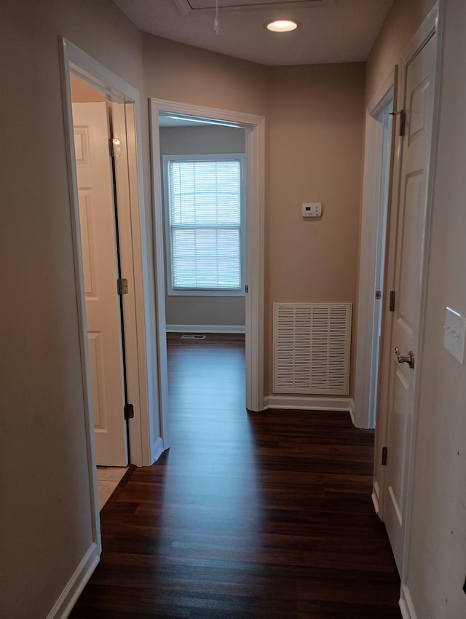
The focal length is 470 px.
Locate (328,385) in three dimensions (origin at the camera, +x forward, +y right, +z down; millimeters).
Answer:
(3697, 748, 594)

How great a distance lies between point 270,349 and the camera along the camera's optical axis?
3693mm

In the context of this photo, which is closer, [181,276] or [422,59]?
[422,59]

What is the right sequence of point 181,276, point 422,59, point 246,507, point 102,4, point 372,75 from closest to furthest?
point 422,59
point 102,4
point 246,507
point 372,75
point 181,276

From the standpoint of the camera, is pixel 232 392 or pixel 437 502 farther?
pixel 232 392

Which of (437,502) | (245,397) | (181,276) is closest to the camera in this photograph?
(437,502)

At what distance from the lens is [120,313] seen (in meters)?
2.68

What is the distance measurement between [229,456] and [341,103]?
99.4 inches

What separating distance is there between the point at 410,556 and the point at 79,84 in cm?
244

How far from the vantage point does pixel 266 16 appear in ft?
7.87

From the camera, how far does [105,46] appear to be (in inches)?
83.8

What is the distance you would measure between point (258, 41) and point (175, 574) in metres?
2.84

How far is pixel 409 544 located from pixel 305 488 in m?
0.91

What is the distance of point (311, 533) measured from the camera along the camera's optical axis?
226 cm

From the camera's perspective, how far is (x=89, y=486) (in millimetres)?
2021

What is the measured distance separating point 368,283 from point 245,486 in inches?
61.9

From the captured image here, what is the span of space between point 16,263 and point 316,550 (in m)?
1.75

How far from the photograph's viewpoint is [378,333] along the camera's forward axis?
10.9 feet

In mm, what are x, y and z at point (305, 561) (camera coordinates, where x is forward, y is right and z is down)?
(2074, 317, 1106)

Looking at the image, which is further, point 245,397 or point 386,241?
point 245,397

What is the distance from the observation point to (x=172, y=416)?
11.9 feet

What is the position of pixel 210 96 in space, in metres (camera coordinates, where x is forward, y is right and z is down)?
(2.97, -0.14, -1.33)

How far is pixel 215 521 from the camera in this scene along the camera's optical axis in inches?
92.7
